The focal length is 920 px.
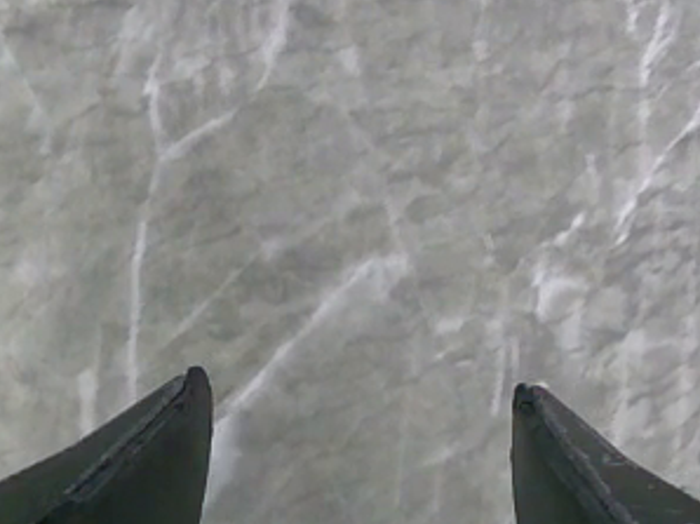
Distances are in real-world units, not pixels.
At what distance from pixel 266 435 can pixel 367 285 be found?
0.062 meters

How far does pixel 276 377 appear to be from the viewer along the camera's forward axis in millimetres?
300

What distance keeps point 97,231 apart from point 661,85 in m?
0.234

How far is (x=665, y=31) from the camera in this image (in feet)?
1.257

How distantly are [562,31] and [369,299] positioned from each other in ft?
0.454

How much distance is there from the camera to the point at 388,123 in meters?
0.330

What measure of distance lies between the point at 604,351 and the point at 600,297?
0.068 ft

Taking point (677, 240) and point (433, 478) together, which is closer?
point (433, 478)

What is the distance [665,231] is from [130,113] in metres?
0.211

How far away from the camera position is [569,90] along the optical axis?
1.181ft

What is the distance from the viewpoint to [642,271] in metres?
0.358

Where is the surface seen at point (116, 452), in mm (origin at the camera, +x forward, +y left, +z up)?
(109, 27, -23)

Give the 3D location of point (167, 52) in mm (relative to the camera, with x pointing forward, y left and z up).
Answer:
(306, 59, 68)

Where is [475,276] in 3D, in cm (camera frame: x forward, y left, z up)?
(33.2, -4.6, -0.5)

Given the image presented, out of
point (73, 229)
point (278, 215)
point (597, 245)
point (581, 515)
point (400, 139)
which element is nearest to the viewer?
point (581, 515)

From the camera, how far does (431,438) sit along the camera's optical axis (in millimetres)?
315

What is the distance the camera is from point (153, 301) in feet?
0.953

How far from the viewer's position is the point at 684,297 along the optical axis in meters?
0.363

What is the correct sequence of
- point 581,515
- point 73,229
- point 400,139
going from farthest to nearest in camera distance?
point 400,139 > point 73,229 > point 581,515

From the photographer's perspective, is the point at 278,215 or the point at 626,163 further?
the point at 626,163

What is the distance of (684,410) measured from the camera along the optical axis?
354mm

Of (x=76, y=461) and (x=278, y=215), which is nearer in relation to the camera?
(x=76, y=461)

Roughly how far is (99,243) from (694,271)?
23.1cm
